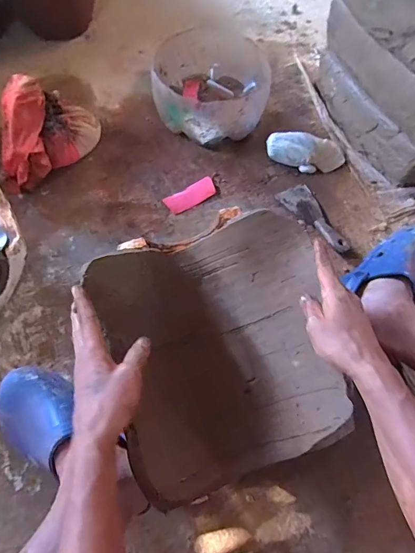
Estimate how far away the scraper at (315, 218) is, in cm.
74.3
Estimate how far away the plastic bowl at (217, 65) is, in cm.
81.8
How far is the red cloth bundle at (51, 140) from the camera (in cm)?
71.9
